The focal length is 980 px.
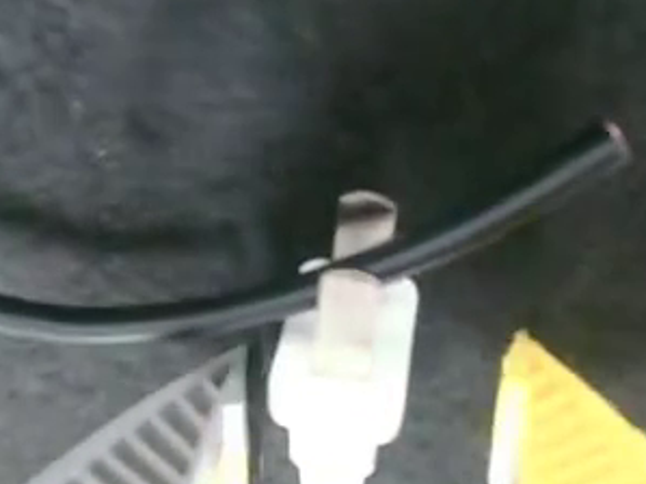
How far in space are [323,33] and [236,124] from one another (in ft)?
0.046

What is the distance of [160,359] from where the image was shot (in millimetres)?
125

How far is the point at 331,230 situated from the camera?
117 mm

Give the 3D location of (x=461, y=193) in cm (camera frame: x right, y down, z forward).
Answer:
(1.6, -0.6, 11.6)

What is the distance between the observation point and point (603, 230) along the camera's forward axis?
4.71 inches

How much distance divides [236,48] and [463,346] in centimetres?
4.9

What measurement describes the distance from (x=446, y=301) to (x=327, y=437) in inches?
0.98

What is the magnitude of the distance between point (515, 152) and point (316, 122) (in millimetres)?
23

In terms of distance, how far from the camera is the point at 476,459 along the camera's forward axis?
0.137 m

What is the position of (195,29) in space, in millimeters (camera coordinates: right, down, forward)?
(-14, -23, 104)

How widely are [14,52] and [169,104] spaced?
0.017 m

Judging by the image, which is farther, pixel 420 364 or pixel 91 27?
pixel 420 364

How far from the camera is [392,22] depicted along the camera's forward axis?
105mm

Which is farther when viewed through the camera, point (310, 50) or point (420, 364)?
point (420, 364)

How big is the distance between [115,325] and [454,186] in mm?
44

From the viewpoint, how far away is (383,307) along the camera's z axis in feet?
0.357

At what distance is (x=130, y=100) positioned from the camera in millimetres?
107

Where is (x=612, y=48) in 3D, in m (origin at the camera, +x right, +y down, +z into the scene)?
(0.032, -0.021, 0.108)

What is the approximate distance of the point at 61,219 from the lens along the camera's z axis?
114 mm

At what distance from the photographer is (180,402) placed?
0.362 feet
